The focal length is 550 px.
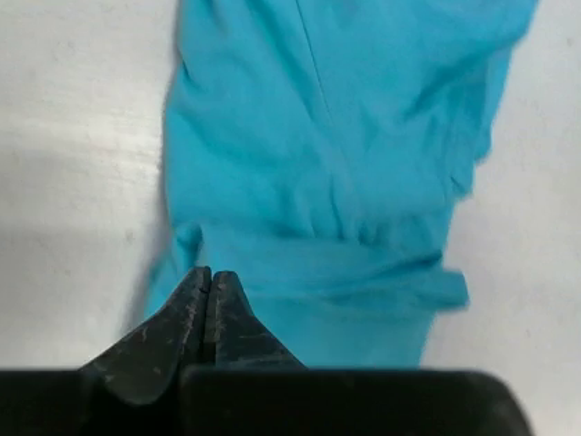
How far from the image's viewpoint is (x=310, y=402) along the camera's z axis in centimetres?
3.4

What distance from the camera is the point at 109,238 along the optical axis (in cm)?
27.4

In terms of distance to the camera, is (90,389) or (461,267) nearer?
(90,389)

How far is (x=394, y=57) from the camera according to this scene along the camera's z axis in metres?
0.32

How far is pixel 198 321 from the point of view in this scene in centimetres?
10.2

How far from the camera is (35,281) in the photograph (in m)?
0.26

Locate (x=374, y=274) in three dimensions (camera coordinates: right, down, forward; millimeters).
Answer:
(46, 32, 310)

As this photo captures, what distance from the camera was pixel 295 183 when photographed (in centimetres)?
30.5

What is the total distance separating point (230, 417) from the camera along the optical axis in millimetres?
33

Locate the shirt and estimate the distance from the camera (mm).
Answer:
[342, 92], 310 mm

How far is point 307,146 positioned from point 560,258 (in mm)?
221

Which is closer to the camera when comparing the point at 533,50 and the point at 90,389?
the point at 90,389

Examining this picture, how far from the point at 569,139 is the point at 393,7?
0.17 metres

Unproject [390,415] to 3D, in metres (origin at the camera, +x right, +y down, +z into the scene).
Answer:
(0.006, 0.012, 0.034)

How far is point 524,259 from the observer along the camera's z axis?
39.4cm

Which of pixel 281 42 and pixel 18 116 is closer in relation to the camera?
pixel 18 116

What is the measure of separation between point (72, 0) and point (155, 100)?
0.06m

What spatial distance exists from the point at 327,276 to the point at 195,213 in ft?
0.26
